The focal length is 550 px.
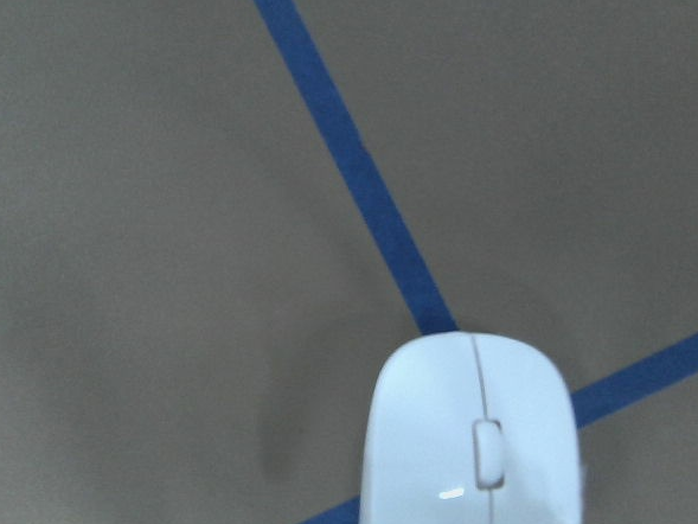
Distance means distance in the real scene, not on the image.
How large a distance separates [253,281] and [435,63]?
84 millimetres

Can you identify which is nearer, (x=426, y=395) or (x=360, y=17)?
(x=426, y=395)

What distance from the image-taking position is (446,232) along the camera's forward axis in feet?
0.529

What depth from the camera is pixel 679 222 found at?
157 millimetres

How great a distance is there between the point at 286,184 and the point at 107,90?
6.2 cm

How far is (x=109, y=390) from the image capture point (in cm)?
16.8

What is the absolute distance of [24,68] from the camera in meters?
0.168

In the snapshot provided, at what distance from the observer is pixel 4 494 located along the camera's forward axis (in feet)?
0.556

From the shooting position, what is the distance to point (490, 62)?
0.160 meters

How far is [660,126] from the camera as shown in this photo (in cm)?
15.7

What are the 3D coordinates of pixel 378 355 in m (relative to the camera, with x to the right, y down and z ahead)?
(0.009, 0.028, 0.163)

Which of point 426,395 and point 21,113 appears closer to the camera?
point 426,395

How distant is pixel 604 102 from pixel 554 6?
0.102ft

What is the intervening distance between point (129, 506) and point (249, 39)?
14.6 centimetres

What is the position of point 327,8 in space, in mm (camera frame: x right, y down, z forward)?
(-6, -74, 162)

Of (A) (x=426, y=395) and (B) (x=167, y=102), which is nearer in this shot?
(A) (x=426, y=395)

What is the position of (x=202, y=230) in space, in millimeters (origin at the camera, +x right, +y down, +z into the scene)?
(-44, -9, 165)

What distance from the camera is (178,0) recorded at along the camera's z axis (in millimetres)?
165

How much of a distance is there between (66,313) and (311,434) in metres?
0.084

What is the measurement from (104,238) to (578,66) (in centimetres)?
14.9

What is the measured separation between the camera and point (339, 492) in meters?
0.163
